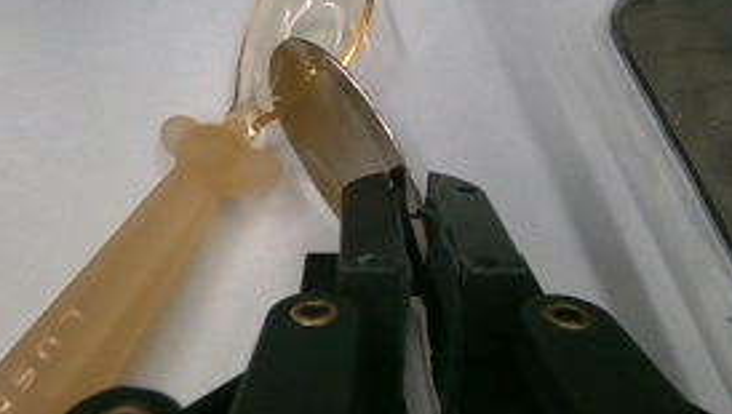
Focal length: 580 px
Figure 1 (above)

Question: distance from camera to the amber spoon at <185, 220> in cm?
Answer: 10.5

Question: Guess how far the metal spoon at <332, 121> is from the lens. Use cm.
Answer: 10.4

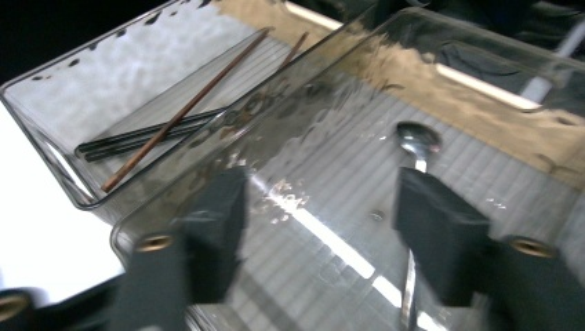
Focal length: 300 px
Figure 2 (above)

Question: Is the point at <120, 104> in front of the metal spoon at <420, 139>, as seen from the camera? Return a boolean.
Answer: false

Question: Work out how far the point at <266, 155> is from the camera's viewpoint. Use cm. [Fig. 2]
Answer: 21.4

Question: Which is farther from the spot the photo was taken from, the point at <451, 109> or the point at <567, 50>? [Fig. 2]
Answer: point at <567, 50>

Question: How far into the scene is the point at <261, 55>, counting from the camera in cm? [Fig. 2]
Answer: 33.6

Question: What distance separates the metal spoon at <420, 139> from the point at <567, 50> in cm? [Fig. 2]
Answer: 140.8

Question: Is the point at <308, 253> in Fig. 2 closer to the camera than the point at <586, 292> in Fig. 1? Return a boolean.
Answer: false

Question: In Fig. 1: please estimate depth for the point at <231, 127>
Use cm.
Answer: 11.4

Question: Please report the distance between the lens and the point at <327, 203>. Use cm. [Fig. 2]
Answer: 22.5

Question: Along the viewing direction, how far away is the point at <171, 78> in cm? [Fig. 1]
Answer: 12.8

